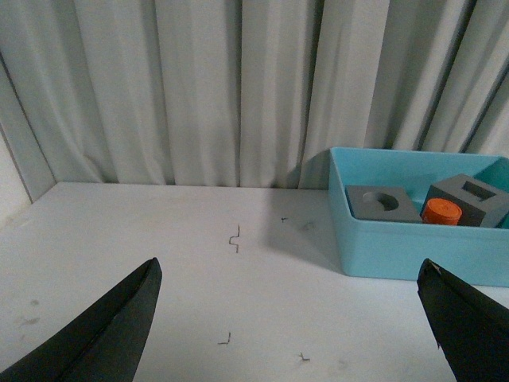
Question: Please report the distance between the fingertips and the square-recess gray cube at <371, 202>. In centimeters, please.
Answer: 40.9cm

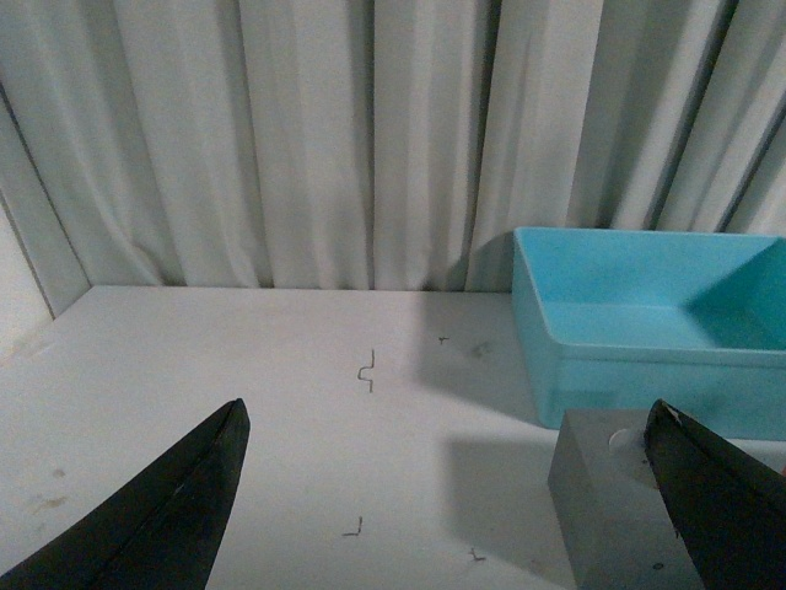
Question: Please report the distance between the fingertips and the square-recess gray cube. In centimeters, please.
Answer: 25.6cm

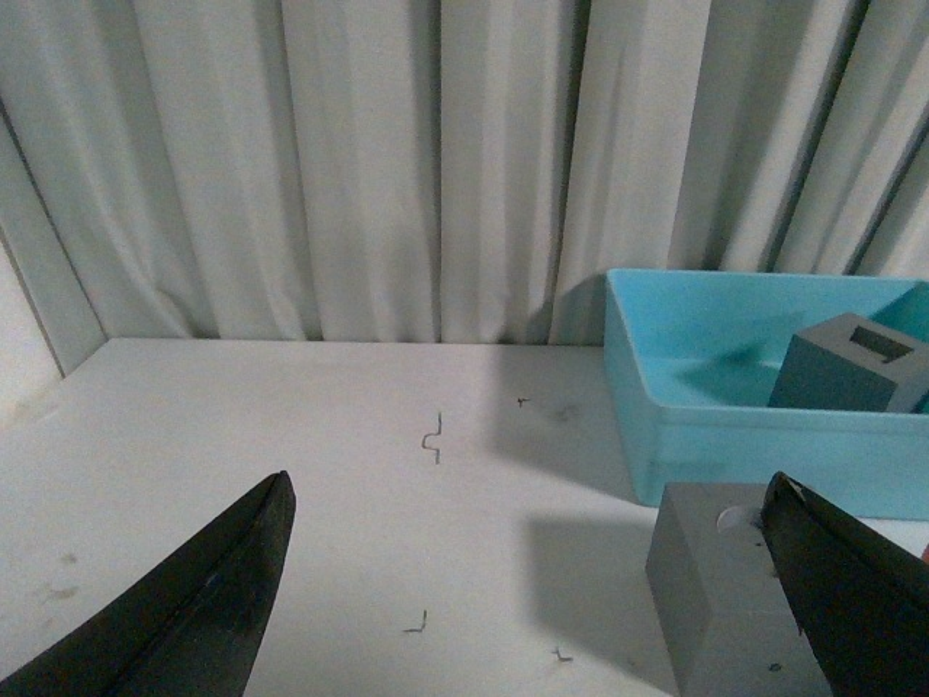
Question: Please report the distance between the fingertips and the square-recess gray cube at <711, 628>. In centimeters, please.
Answer: 24.5cm

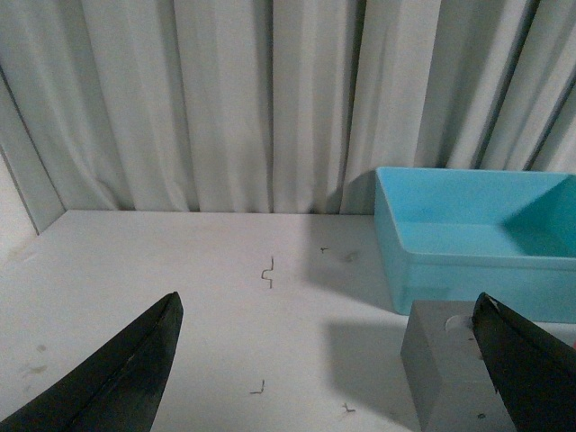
Question: Please report the distance between the fingertips and the square-recess gray cube. In centimeters, please.
Answer: 25.9cm

